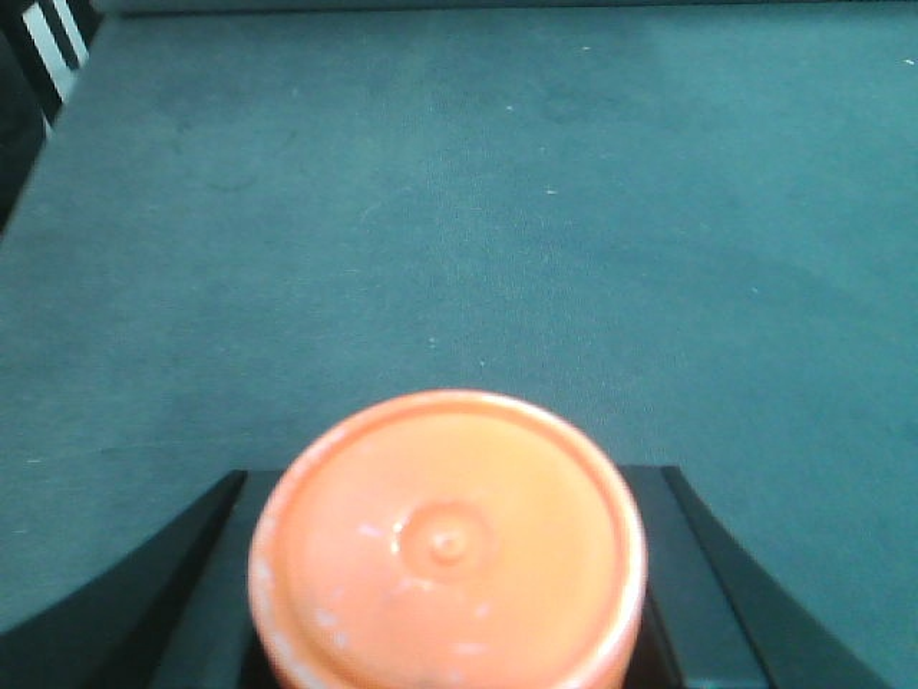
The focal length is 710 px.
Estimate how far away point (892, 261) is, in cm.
53.7
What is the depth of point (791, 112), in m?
0.653
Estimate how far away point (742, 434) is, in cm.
44.3
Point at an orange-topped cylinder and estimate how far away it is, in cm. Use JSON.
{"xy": [451, 541], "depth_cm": 8.5}
